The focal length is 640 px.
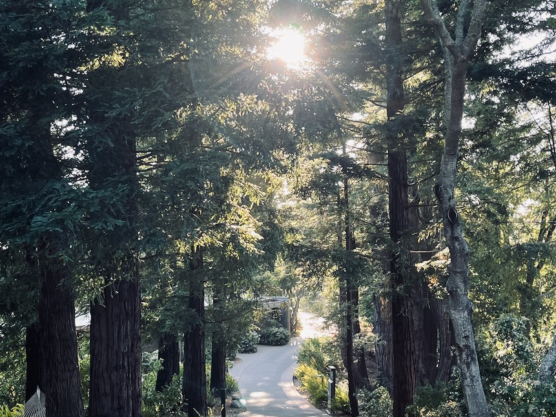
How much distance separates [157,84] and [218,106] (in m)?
1.09

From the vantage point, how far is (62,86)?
26.4 feet

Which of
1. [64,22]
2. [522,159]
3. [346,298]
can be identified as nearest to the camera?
[64,22]

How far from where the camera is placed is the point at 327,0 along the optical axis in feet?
46.9

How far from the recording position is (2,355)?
13.7 meters

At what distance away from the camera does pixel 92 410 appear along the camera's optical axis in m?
8.63

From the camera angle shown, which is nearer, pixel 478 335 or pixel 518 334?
pixel 518 334

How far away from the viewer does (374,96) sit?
1879cm

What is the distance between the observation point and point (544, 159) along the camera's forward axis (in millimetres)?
14771

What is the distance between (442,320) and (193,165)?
1285 cm

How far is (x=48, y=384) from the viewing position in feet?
31.1

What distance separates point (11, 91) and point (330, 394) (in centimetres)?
1635

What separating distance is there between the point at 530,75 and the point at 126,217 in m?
8.28

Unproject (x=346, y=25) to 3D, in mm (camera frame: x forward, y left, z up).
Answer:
(13220, -1399, 3742)

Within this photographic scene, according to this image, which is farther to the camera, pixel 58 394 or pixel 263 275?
pixel 263 275

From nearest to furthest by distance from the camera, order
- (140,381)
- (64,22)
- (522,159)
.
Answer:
(64,22)
(140,381)
(522,159)

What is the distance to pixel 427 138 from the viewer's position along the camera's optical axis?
548 inches

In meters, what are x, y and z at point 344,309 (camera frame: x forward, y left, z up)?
(19.76, -2.04, -3.11)

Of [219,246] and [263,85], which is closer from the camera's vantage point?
[263,85]

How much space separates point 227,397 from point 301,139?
1548 cm

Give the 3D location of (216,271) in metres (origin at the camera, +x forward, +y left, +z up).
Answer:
(13.42, 1.28, -1.32)

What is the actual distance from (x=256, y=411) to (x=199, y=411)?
599 centimetres

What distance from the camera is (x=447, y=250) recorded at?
10.0 meters
